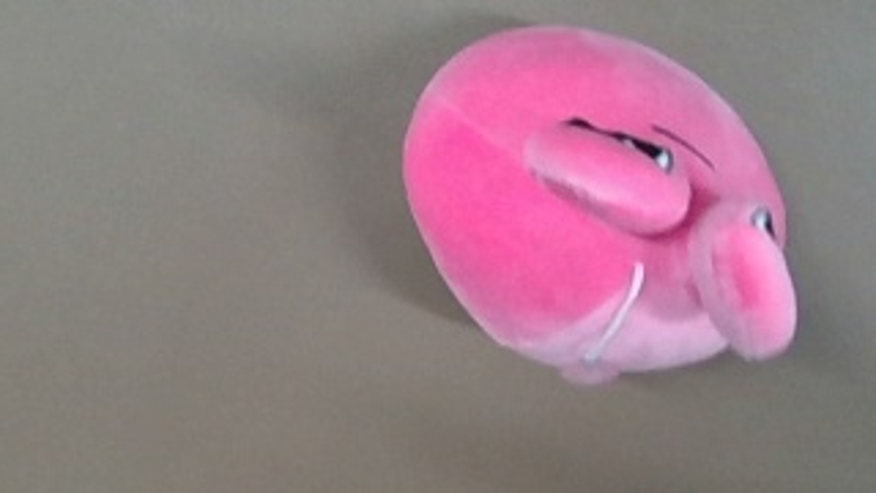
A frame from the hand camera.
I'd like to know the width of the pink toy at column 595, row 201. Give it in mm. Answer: 156mm
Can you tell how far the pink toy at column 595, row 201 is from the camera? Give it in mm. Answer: 376mm
